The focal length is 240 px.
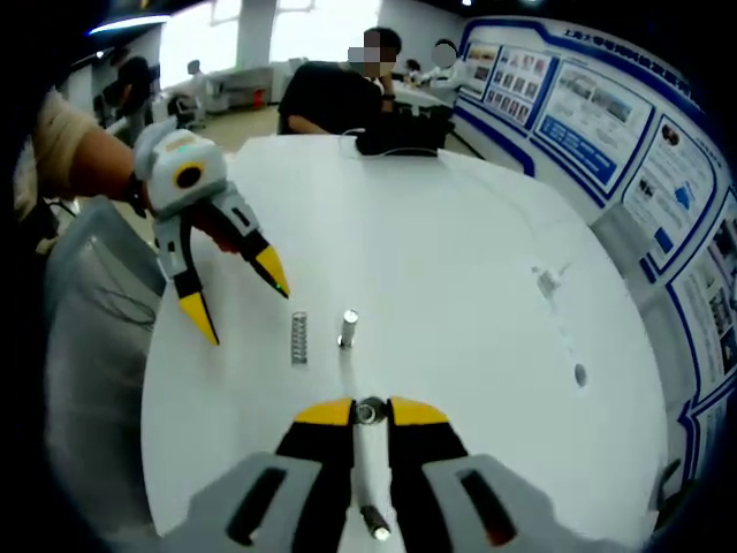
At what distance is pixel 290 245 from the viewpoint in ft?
1.016

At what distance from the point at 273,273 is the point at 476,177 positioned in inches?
23.00

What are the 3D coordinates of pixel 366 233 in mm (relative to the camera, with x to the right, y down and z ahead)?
(-8, -76, 348)

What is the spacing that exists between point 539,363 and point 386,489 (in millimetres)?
254

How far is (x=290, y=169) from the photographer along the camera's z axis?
429mm

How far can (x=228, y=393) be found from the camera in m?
0.188

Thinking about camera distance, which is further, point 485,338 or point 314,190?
point 314,190

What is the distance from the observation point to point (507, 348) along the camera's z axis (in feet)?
0.896

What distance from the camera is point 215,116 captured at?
8.762ft

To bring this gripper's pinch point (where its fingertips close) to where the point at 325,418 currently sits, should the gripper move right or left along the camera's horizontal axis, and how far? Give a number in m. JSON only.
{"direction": "left", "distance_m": 0.022}

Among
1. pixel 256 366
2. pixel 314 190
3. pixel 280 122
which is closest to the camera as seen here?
pixel 256 366

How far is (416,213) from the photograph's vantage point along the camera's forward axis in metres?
0.403

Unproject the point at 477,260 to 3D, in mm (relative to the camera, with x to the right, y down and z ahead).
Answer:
(166, -39, 359)

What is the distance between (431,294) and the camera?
303mm

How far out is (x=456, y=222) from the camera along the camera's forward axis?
16.14 inches

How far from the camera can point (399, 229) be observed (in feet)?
1.202

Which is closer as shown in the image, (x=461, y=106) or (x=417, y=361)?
(x=417, y=361)

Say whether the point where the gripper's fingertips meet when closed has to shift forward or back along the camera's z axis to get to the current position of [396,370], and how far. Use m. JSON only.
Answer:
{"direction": "forward", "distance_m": 0.111}

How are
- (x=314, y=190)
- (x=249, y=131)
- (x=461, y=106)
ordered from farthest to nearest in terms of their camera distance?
(x=461, y=106) → (x=249, y=131) → (x=314, y=190)

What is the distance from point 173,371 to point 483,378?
1.133 feet

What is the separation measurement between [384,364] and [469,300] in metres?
0.150

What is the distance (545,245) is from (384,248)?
39.4cm

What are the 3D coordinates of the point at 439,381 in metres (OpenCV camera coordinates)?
(0.071, 0.102, 0.236)

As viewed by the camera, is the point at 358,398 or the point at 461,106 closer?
the point at 358,398

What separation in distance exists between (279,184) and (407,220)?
23.9 centimetres

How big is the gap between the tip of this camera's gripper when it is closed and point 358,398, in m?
0.101

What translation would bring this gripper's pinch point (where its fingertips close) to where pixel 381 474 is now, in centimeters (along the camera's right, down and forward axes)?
(0.4, 10.9, 4.6)
